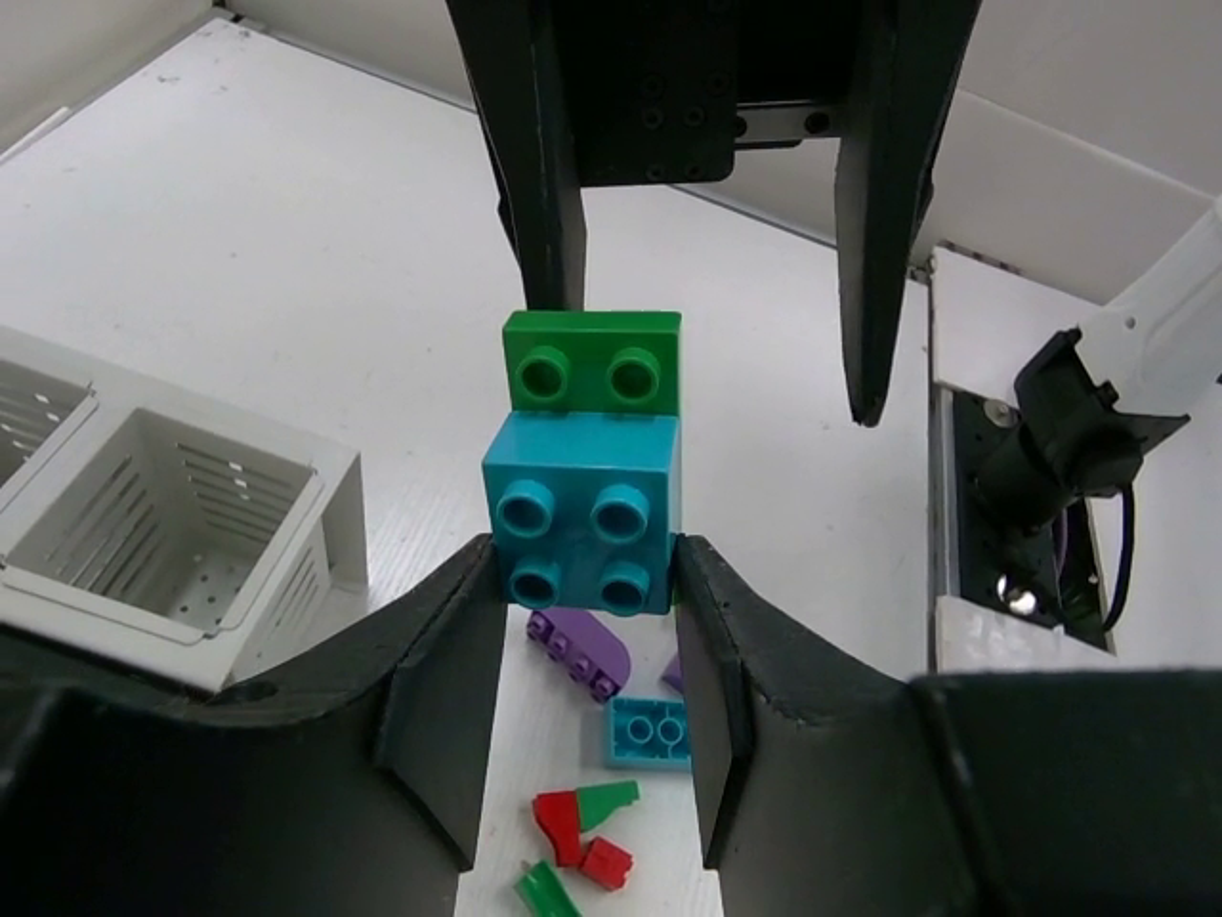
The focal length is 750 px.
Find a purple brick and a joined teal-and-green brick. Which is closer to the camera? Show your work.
Purple brick: at (575, 639), depth ≈ 39.1 cm
Joined teal-and-green brick: at (569, 362), depth ≈ 13.3 cm
Comparison: 13.3 < 39.1
Answer: joined teal-and-green brick
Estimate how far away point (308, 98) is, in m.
0.638
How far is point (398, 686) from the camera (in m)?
0.077
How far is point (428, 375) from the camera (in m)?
0.502
